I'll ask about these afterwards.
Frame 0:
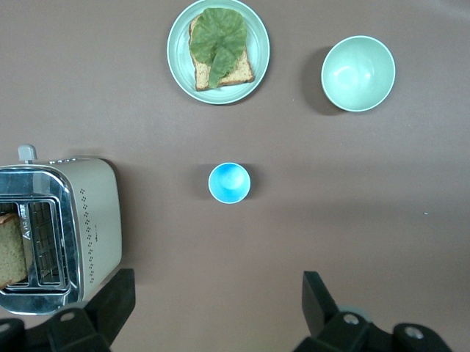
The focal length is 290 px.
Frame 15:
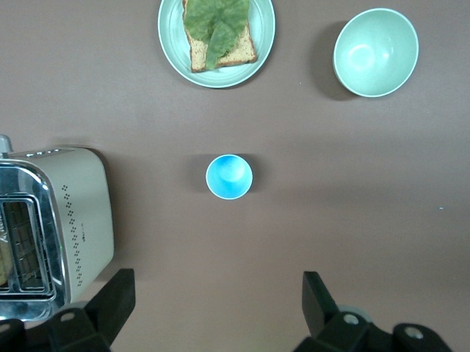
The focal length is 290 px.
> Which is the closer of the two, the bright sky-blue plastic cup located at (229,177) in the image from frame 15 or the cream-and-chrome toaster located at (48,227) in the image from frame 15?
The cream-and-chrome toaster
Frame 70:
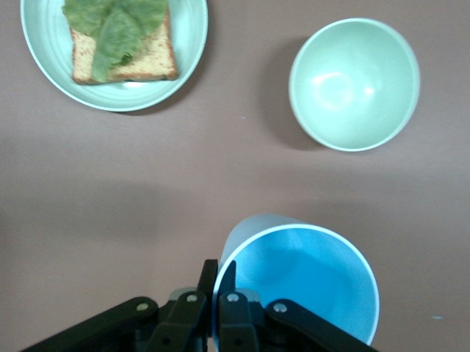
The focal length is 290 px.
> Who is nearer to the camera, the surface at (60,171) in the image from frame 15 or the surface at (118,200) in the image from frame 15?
The surface at (60,171) in the image from frame 15
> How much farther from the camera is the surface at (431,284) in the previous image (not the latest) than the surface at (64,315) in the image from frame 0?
50.0 centimetres
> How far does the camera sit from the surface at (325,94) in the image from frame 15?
Approximately 52.4 centimetres
